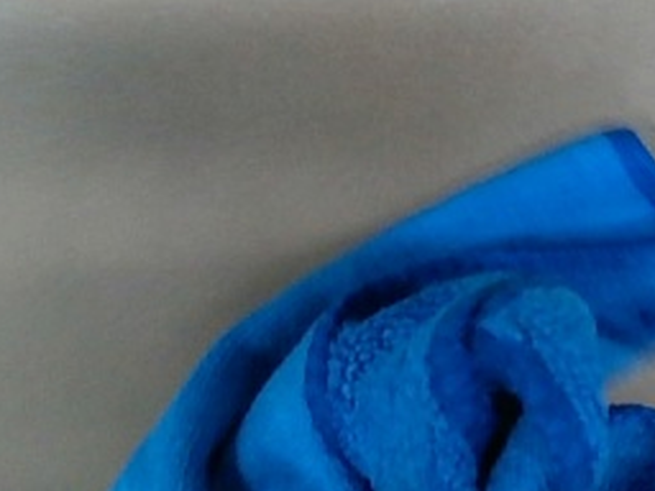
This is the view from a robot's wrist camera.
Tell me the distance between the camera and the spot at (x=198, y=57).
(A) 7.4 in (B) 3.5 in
A
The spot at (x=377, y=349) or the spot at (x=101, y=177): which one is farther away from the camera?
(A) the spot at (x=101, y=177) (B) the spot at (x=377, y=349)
A
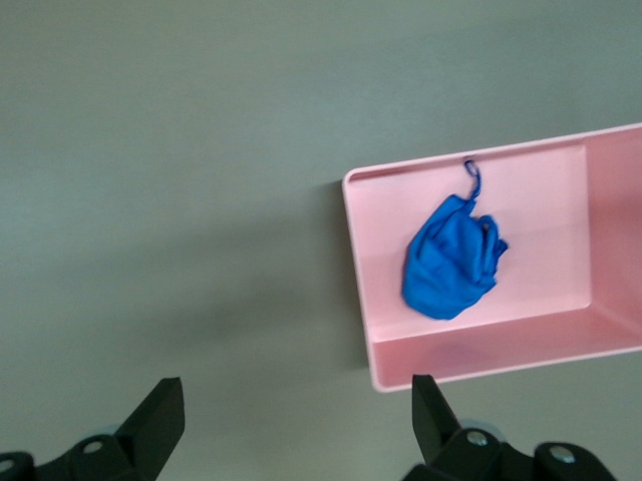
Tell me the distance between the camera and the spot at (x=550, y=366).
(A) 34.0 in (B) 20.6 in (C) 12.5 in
B
